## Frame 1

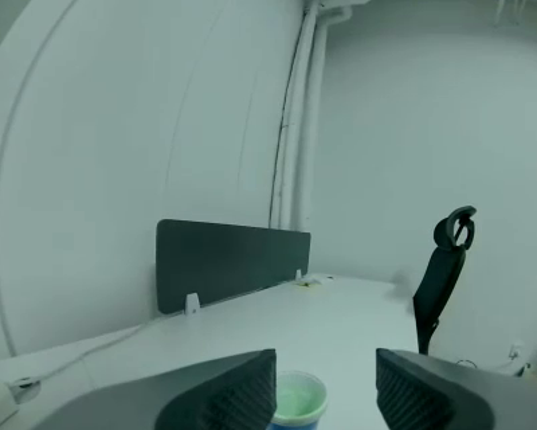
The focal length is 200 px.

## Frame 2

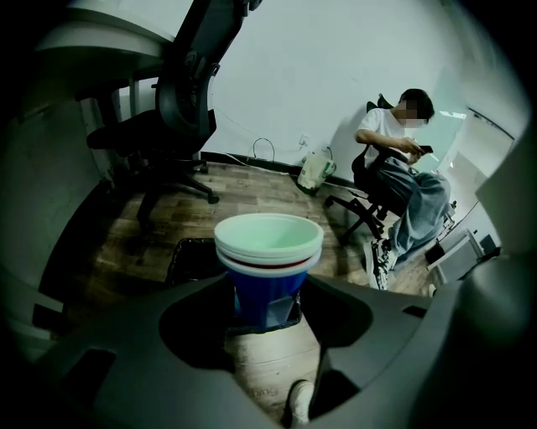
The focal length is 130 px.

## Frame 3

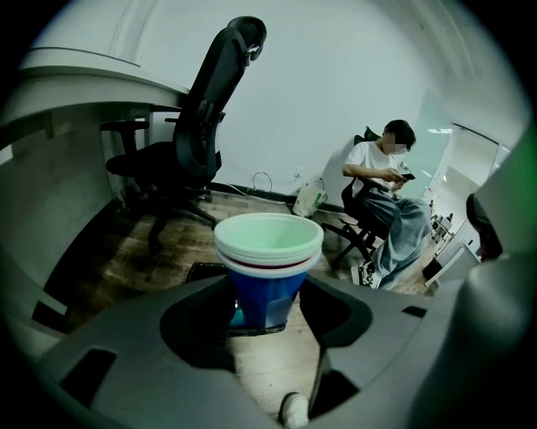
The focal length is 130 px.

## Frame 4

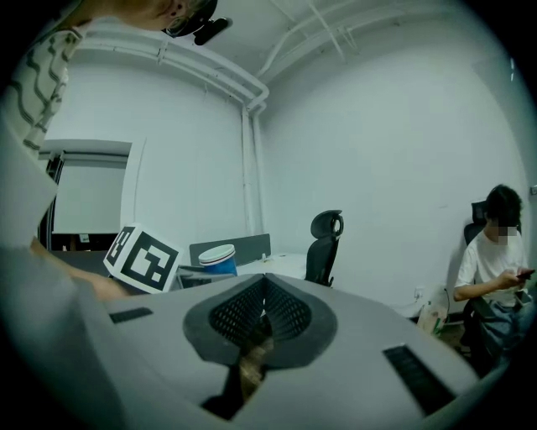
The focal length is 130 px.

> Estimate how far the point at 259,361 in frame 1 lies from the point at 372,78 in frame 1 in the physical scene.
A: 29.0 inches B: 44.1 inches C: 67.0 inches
C
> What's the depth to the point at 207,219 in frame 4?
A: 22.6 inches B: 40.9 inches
B
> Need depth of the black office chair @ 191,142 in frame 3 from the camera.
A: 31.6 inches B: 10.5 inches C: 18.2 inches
C
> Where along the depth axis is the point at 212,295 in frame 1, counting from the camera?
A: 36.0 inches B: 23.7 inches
B
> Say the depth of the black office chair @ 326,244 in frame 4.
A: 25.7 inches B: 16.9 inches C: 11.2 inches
A
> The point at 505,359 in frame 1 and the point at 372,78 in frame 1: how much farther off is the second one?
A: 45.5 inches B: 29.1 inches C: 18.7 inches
B
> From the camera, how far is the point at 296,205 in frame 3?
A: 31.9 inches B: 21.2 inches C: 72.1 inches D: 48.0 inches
D
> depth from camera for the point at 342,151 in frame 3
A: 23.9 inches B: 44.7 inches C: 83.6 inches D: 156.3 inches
B
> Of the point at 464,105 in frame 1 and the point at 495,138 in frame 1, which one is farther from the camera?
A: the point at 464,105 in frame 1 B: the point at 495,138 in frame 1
A
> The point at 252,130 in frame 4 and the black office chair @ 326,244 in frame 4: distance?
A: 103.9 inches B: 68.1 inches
B
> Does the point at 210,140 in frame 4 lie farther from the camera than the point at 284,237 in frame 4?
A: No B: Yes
A
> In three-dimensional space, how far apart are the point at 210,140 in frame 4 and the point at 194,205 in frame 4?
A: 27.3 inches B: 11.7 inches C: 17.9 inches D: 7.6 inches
A
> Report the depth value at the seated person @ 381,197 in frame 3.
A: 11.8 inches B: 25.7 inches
B
